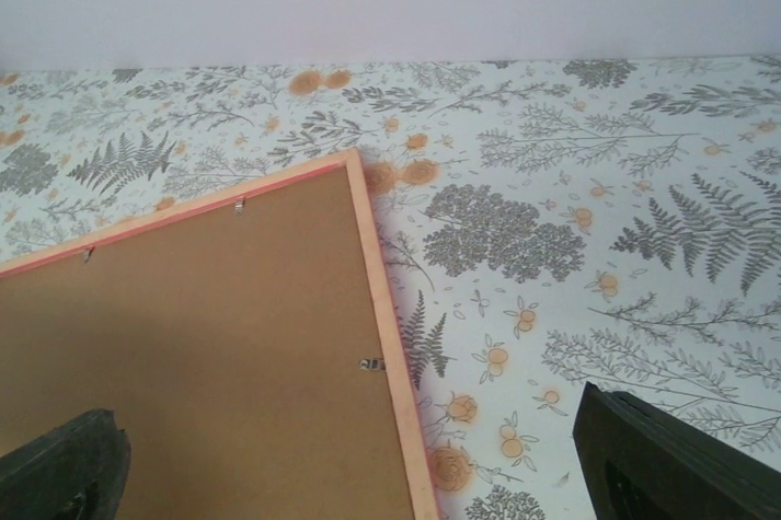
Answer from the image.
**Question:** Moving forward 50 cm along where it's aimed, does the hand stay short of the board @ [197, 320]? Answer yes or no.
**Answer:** No

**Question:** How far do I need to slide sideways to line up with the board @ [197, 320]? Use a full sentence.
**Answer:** Seen from the wrist camera, the board @ [197, 320] is offset from the fingertips by 13.6 cm to the left.

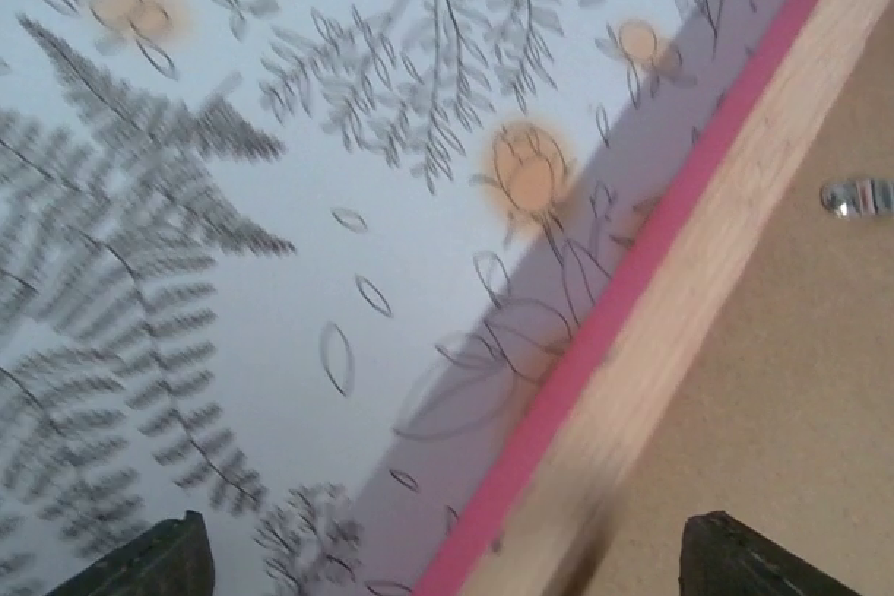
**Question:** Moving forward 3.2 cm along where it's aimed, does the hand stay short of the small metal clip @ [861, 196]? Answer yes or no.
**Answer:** Yes

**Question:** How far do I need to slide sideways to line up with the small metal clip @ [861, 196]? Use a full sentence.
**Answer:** Seen from the wrist camera, the small metal clip @ [861, 196] is offset from the fingertips by 10.0 cm to the right.

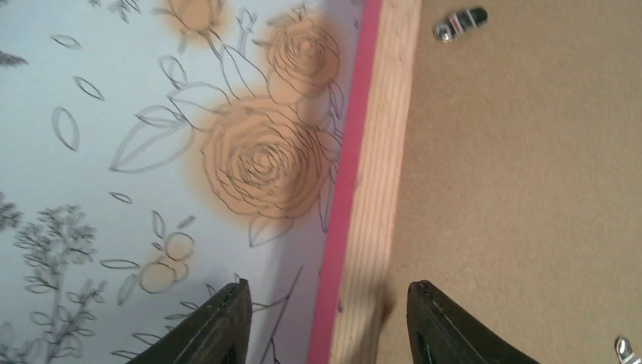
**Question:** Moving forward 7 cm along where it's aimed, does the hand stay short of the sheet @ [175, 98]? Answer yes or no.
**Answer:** No

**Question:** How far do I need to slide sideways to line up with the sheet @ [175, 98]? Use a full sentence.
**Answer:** Seen from the wrist camera, the sheet @ [175, 98] is offset from the fingertips by 4.9 cm to the left.

